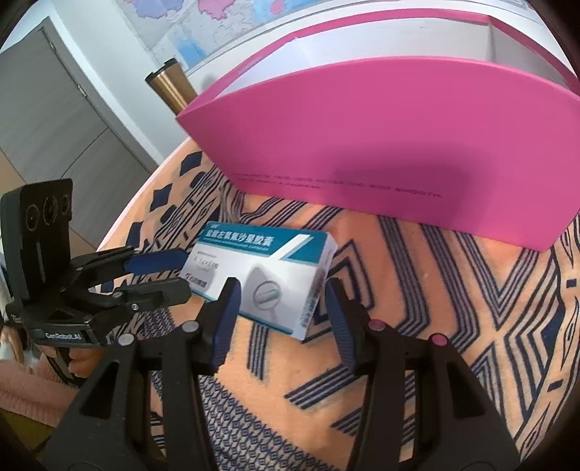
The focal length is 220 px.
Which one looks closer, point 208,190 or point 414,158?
point 414,158

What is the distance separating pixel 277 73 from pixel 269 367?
31.0cm

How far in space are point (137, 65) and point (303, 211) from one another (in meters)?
0.916

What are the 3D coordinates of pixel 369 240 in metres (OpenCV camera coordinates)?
(0.058, 0.009, 0.138)

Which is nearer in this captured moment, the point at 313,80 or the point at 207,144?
the point at 313,80

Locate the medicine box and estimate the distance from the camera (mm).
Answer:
(265,268), 136 mm

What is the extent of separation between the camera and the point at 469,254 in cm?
9.7

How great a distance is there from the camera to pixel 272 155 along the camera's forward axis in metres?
0.147

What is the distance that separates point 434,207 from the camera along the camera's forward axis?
0.106 m

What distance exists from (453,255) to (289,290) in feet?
0.332

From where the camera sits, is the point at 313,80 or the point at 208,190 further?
the point at 208,190

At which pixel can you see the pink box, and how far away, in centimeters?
[399,156], 9.3 centimeters

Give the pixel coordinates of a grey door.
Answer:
(54, 109)

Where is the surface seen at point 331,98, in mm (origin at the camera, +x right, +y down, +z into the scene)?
(22, -57, 84)

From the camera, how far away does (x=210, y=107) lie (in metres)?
0.127

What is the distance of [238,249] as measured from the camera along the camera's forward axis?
0.156 m

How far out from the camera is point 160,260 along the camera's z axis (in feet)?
0.559

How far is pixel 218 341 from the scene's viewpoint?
7.3 centimetres

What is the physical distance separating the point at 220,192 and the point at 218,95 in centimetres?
10.9

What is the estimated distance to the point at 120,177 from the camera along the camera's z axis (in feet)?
3.619
